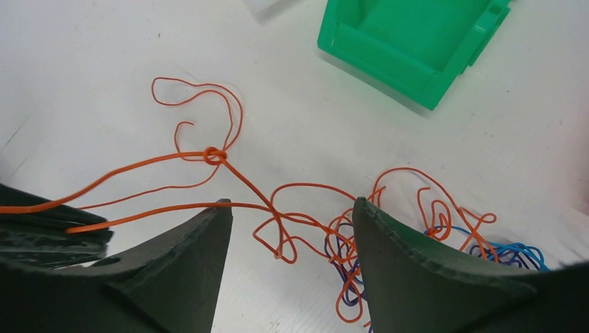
Between point column 80, row 250 and point column 392, row 278, what's closest to the camera?
Answer: point column 392, row 278
Not the pixel distance, the real one: how far is point column 80, row 250 from point column 576, row 256? In inches, please.
Answer: 12.5 inches
Say the depth of point column 362, row 108. In inches, please.
Answer: 11.3 inches
What is the distance between the camera and point column 217, row 76? In inches, please.
Answer: 13.0 inches
